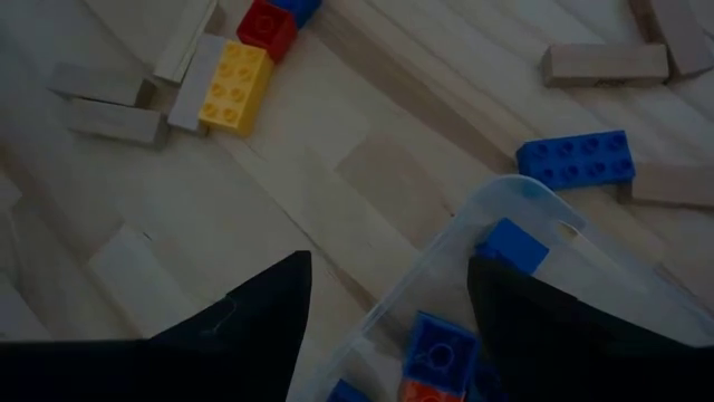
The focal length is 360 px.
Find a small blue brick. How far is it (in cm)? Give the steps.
Pixel: (578, 161)
Opposite edges: (572, 137), (578, 187)
Size in the image = sqrt((578 - 572)^2 + (187 - 137)^2) = 50 px
True size ≈ 3.3 cm
Depth = focal length * true size / size in the image = 360 * 3.3 / 50 = 23.8 cm
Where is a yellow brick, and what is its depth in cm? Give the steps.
Pixel: (243, 70)
Opposite edges: (223, 128), (251, 46)
Size in the image = sqrt((251 - 223)^2 + (128 - 46)^2) = 87 px
True size ≈ 6.4 cm
Depth = focal length * true size / size in the image = 360 * 6.4 / 87 = 26.5 cm
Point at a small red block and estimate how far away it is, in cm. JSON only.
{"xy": [266, 31], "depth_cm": 26.3}
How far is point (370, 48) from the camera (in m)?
0.279
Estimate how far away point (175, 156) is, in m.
0.276
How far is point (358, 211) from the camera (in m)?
0.258
